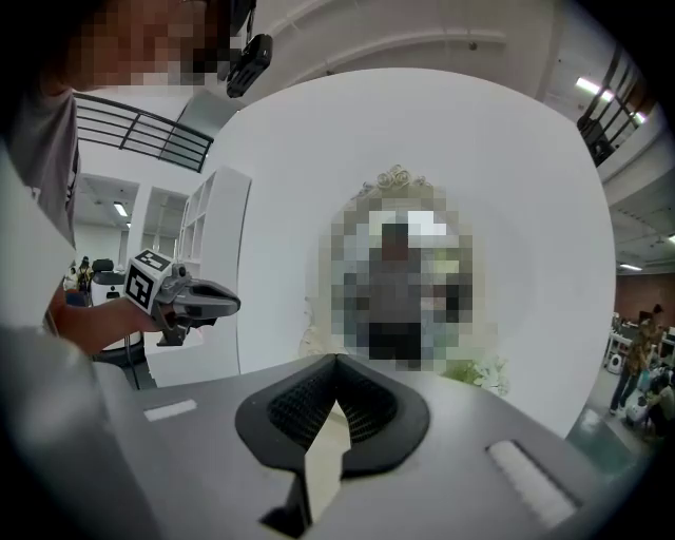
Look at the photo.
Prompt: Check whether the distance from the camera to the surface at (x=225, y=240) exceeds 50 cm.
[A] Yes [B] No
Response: A

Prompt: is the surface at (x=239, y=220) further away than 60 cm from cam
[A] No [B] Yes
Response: B

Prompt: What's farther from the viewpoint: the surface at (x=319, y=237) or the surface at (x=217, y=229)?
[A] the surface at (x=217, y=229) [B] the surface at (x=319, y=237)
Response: A

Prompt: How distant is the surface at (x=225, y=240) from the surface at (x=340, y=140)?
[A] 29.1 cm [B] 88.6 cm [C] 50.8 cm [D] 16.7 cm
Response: B

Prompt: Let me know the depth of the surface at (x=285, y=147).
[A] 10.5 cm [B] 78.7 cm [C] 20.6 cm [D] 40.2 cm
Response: B

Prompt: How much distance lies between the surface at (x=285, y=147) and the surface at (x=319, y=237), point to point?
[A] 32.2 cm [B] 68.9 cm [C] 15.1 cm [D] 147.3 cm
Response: B

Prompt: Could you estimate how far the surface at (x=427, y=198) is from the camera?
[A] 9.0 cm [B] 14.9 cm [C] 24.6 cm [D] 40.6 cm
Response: D

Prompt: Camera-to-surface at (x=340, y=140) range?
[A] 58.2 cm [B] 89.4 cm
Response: A

